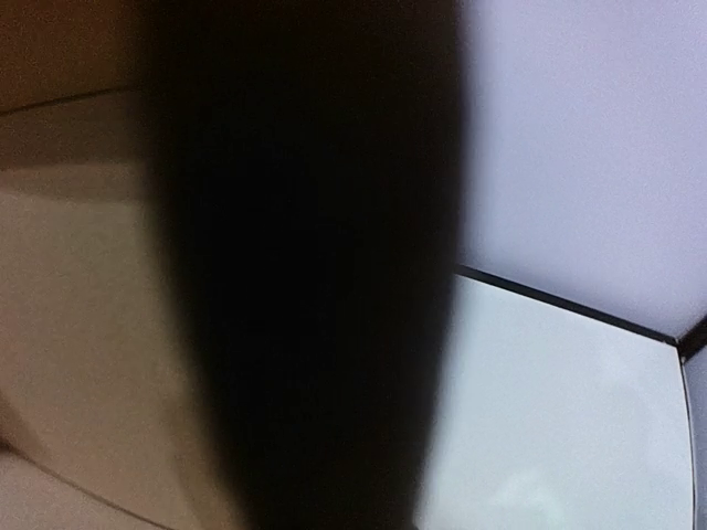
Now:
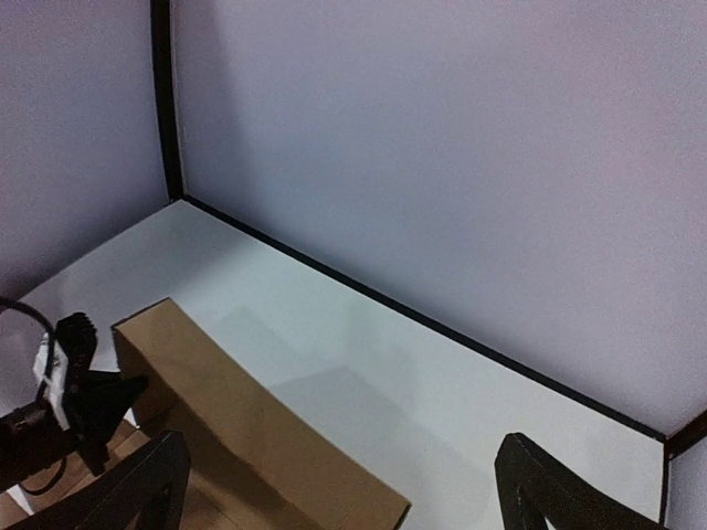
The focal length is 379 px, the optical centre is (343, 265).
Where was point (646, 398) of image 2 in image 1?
[653, 299]
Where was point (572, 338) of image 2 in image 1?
[563, 239]
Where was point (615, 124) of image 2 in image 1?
out of view
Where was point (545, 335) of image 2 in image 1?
[530, 240]
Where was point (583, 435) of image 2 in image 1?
[594, 351]
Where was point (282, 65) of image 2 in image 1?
out of view
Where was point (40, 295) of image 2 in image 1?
out of view
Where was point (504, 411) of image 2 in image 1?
[499, 337]
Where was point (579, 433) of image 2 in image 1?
[588, 349]
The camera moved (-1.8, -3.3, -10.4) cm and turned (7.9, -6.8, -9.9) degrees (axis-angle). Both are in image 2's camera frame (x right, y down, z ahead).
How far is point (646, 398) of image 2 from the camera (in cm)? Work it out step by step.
In image 1: (653, 299)
Lens distortion: too large to triangulate
Depth ≈ 45.6 cm
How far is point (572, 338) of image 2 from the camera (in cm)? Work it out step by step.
In image 1: (563, 239)
Lens distortion: too large to triangulate
Depth ≈ 49.5 cm
